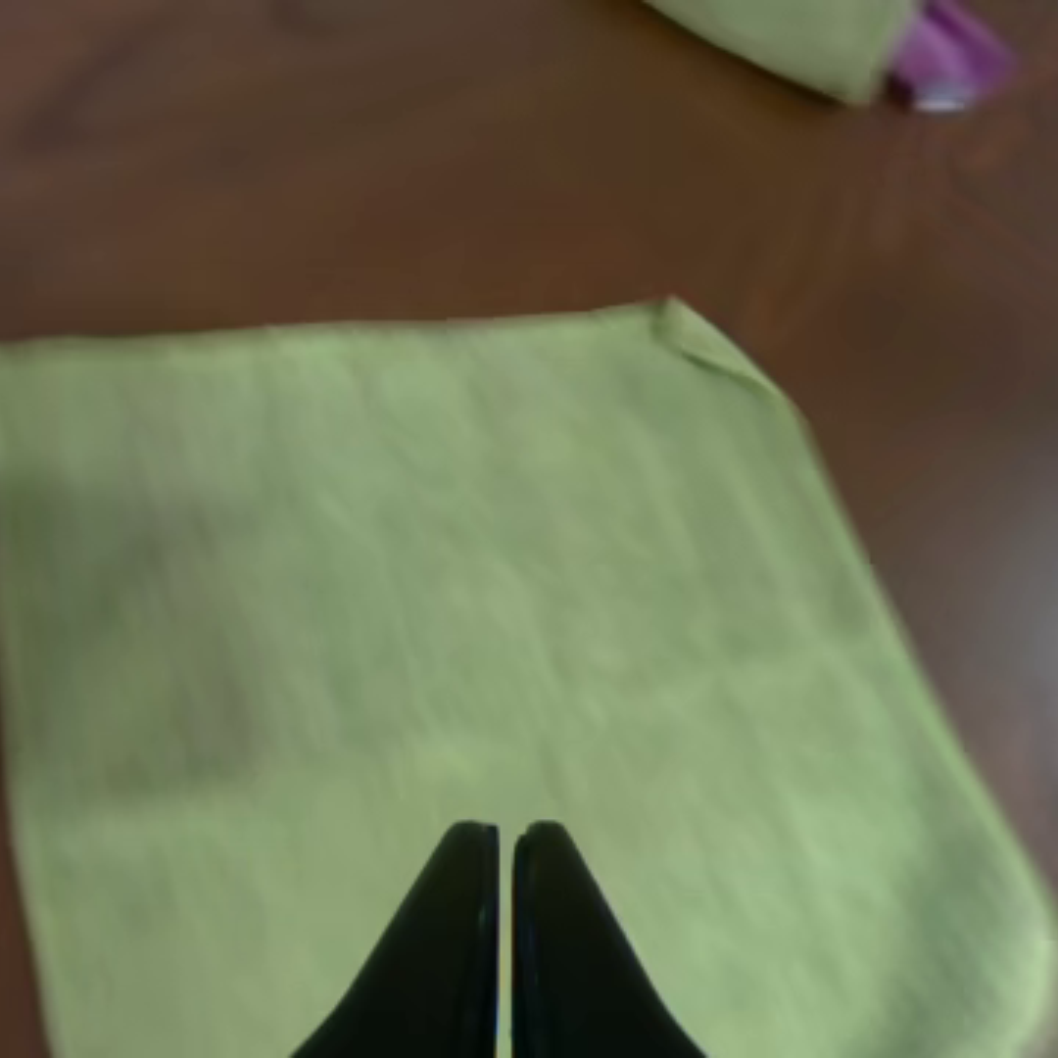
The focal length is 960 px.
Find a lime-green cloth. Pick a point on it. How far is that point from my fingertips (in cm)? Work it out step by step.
Where the fingertips would meet: at (490, 867), depth ≈ 9.5 cm
Lime-green cloth: at (430, 577), depth ≈ 32.2 cm
Ahead = object depth - fingertip depth = 32.2 - 9.5 = 22.7 cm
Right of the fingertips ≈ -2.2 cm
Down from the fingertips ≈ -1.8 cm
Distance = √(ahead² + right² + down²) = √(22.7² + (-2.2)² + (-1.8)²) = 22.9 cm
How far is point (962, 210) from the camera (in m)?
0.527
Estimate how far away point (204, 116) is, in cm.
39.3
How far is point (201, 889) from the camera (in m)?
0.257
